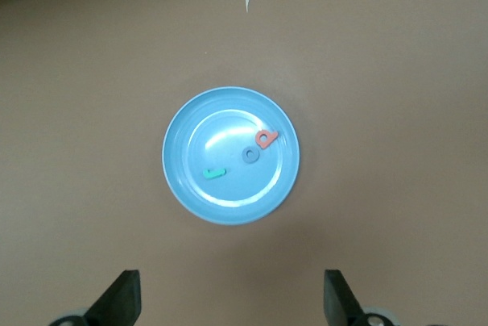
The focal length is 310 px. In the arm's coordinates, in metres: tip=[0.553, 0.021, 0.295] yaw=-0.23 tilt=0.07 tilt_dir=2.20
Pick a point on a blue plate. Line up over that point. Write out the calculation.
Blue plate: at (229, 181)
Spot straight below the gripper: (257, 192)
Gap right in the picture ≈ -0.041 m
Gap up in the picture ≈ 0.017 m
Picture right, in the arm's axes = (cos(yaw), sin(yaw)) = (cos(-0.23), sin(-0.23)) = (0.974, -0.228)
Picture up, in the arm's axes = (-sin(yaw), cos(yaw)) = (0.228, 0.974)
Move = gap right · picture right + gap up · picture up = -0.041 · (0.974, -0.228) + 0.017 · (0.228, 0.974) = (-0.036, 0.026) m
Goal = tip + move = (0.553, 0.021) + (-0.036, 0.026) = (0.517, 0.047) m
Distance to move = √((-0.036)² + 0.026²) = 0.044 m
Already lined up (within 0.02 m)? 0.044 ≥ 0.02, so no
